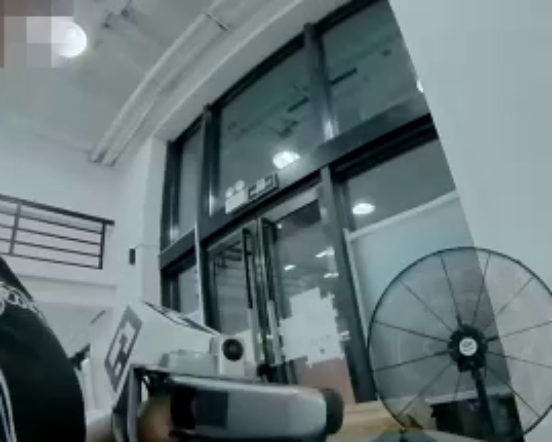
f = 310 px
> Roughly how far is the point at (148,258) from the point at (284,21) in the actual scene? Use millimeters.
Approx. 3057 mm.
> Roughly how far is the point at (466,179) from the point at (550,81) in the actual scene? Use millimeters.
Approx. 773 mm.
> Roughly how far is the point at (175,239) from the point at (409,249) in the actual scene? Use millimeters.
Approx. 3076 mm.
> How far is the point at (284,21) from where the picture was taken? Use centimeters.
Approx. 337.9 cm.
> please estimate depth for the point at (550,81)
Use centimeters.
Approx. 122.8 cm.
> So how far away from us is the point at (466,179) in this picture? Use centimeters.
Approx. 142.3 cm.
